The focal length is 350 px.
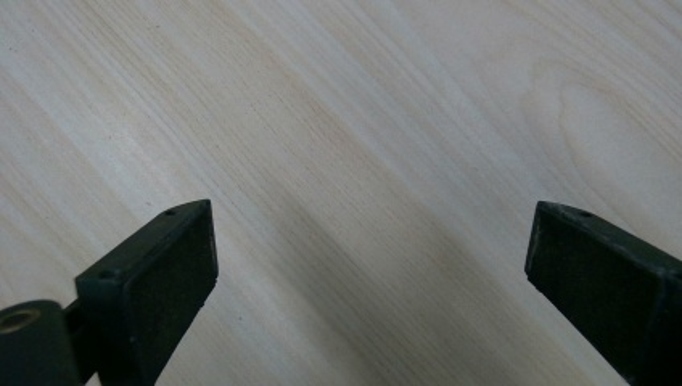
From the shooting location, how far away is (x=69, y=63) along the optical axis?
136mm

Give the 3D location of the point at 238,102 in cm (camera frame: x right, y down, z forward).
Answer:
(-3.8, -3.4, 13.2)

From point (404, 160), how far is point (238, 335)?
87 millimetres

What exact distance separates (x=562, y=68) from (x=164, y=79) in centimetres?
15.0

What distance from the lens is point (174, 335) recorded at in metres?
0.070

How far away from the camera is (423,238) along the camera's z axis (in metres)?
0.125

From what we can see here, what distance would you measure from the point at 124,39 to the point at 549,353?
0.196 metres

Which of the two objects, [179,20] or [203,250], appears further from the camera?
[179,20]

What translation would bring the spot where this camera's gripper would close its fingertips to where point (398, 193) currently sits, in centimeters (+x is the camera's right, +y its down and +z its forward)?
(1.2, -0.6, 1.5)

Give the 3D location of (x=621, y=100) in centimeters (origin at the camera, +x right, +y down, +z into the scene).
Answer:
(10.2, -3.4, 12.6)

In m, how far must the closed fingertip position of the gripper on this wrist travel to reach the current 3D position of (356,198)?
0.016

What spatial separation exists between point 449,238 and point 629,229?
0.063m

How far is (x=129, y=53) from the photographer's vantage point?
13.6cm

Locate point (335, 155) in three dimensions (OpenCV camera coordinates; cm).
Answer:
(-0.2, -1.4, 12.9)

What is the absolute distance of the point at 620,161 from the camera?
0.125 meters

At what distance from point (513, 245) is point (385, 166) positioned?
5.4 cm

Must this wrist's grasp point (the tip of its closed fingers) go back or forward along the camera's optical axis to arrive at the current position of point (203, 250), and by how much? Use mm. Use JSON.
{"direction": "back", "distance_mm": 31}

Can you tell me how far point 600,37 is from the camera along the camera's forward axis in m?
0.129

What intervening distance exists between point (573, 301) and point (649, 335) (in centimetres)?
1.8

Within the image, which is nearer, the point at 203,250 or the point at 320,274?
the point at 203,250

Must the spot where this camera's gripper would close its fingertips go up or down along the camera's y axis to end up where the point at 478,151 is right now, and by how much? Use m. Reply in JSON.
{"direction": "up", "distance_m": 0.021}

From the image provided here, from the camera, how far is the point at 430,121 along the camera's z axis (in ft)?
0.422

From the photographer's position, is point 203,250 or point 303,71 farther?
point 303,71

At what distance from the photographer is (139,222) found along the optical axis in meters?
0.130

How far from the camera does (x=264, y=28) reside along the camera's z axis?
0.135 meters
